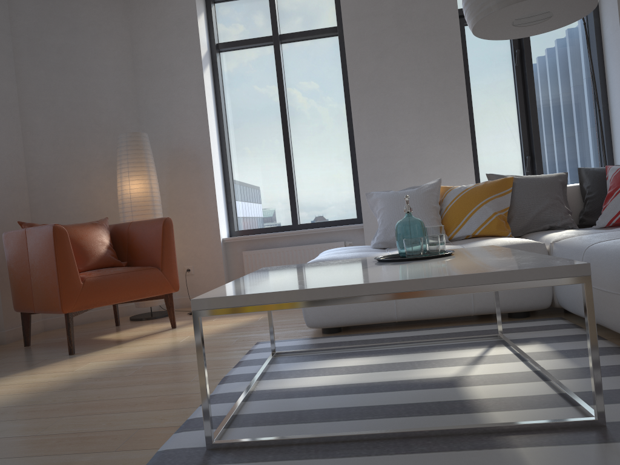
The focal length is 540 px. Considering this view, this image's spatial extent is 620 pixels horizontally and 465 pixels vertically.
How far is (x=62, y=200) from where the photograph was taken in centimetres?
450

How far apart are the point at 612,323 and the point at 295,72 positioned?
12.8 ft

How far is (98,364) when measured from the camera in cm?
288

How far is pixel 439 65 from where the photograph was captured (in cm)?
467

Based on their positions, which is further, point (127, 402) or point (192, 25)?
point (192, 25)

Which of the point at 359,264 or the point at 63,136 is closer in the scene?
the point at 359,264

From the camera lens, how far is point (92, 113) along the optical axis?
185 inches

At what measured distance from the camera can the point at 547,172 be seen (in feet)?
16.5

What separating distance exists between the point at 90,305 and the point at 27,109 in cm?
204

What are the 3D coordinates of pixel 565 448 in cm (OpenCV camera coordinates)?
(62, 53, 131)

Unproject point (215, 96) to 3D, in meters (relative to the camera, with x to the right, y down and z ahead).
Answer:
(-0.92, -1.32, 5.22)

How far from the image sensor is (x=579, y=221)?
11.7 feet

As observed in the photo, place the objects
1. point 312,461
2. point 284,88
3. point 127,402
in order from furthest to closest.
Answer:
1. point 284,88
2. point 127,402
3. point 312,461

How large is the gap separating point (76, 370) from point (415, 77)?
11.6 ft

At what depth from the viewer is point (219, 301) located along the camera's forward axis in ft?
4.99

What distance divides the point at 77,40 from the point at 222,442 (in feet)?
13.9

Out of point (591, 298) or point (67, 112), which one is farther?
point (67, 112)

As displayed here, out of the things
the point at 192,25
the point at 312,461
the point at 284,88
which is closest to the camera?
the point at 312,461

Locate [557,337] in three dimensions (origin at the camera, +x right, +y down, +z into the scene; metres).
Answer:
(1.10, 0.47, 2.40)

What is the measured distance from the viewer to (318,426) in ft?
5.33

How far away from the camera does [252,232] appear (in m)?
5.21

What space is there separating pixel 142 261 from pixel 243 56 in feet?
8.20

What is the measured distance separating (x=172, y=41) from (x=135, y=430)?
3997 millimetres
